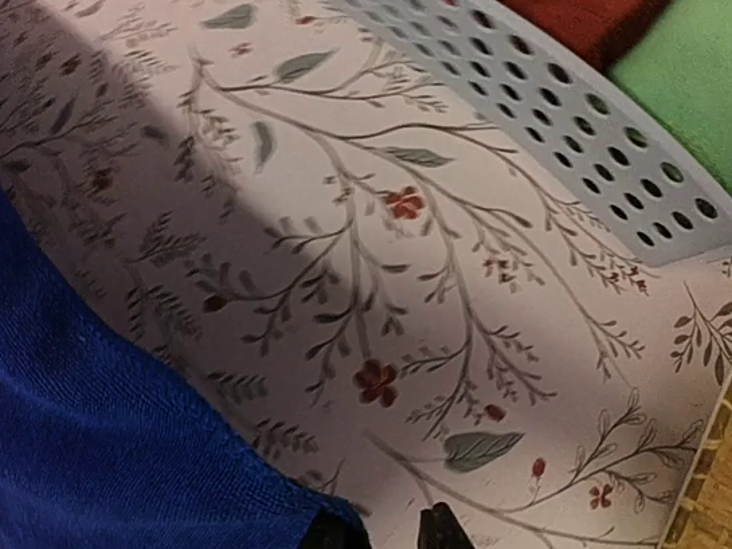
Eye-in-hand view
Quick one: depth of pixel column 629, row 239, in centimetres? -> 16.5 cm
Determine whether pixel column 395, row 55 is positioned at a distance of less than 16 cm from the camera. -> no
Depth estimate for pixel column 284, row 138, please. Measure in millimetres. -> 205 mm
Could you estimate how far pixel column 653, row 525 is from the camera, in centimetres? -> 15.3 cm
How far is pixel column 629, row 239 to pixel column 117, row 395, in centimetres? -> 22.9 cm
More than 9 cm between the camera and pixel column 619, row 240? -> yes
